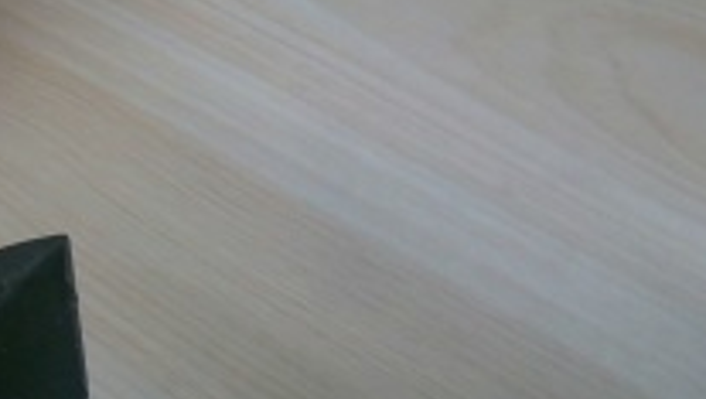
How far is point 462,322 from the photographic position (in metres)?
0.134

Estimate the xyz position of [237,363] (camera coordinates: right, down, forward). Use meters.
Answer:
(-0.021, 0.030, 0.134)

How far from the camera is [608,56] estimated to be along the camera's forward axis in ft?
0.532

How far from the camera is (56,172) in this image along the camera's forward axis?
0.158 metres

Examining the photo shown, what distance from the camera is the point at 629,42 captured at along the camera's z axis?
163 mm

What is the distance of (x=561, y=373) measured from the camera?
0.128m

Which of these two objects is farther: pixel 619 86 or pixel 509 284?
pixel 619 86

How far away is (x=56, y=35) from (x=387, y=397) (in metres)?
0.118

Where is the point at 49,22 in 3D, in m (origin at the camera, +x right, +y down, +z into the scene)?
(-0.073, -0.043, 0.181)

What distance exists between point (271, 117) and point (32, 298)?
3.62 inches

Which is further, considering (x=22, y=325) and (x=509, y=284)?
(x=509, y=284)

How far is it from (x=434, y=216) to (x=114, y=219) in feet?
0.212

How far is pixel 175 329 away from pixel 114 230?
26 millimetres

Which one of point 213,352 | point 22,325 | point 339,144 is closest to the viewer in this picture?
point 22,325

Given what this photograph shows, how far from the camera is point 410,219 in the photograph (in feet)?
0.478

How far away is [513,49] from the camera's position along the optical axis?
0.165 m

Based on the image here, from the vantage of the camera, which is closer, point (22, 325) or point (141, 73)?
point (22, 325)

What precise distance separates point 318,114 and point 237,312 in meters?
0.047

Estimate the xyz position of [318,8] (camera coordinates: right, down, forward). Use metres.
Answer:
(-0.008, -0.045, 0.176)

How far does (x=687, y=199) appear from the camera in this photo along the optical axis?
143 millimetres

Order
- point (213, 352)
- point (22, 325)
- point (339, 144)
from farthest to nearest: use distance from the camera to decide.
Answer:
point (339, 144)
point (213, 352)
point (22, 325)

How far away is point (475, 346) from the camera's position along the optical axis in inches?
5.18

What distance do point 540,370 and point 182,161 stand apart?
0.274ft
